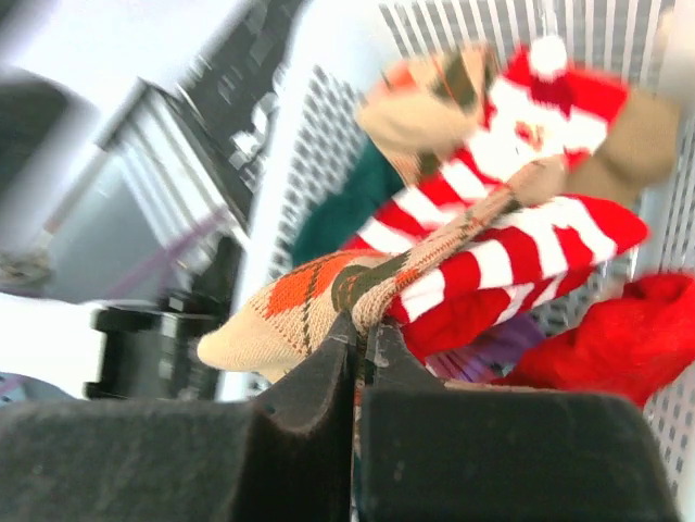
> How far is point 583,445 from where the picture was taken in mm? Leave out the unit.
30
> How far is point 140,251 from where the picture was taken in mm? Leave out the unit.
519
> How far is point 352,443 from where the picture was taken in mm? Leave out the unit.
92
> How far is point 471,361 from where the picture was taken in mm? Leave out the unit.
289
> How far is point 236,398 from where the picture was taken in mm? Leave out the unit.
296
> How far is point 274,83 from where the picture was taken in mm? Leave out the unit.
453
